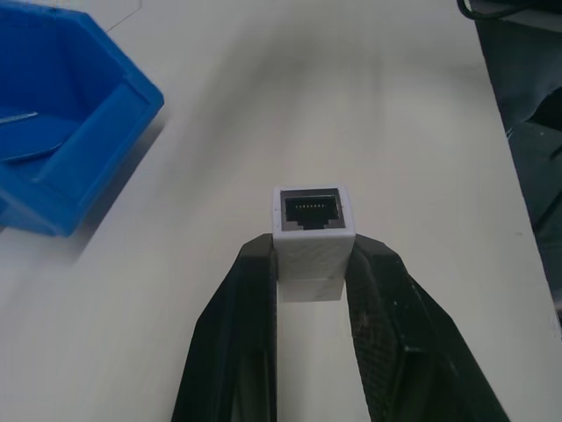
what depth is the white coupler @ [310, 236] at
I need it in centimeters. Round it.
9 cm or so.
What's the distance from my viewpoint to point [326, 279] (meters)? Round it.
It's about 0.10 m away.
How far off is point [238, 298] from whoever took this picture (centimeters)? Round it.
7 cm or so.
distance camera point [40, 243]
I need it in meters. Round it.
I'd say 0.21 m.
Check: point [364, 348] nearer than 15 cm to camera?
Yes
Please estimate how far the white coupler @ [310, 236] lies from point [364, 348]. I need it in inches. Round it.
roughly 1 in
